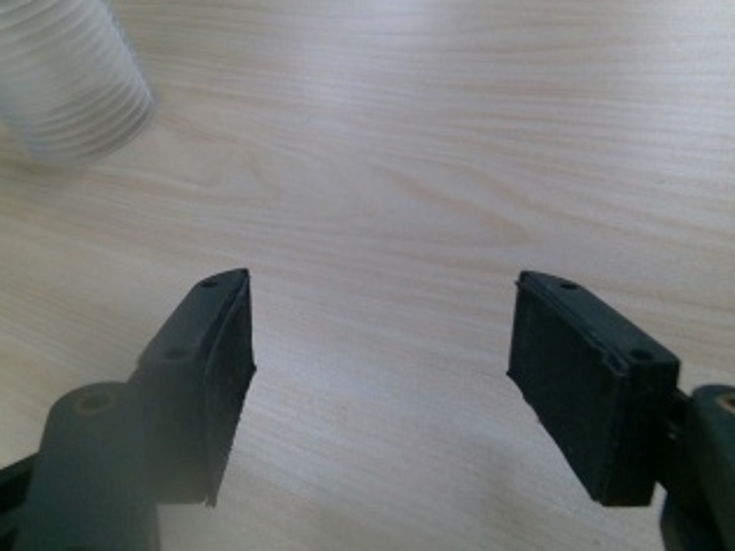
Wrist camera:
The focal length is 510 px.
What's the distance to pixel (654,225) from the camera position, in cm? 17.2
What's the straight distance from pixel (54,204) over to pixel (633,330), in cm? 23.0
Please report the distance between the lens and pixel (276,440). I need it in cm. 14.4
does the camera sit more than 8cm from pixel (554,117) Yep.
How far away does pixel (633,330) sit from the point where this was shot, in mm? 80
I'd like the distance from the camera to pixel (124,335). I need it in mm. 171
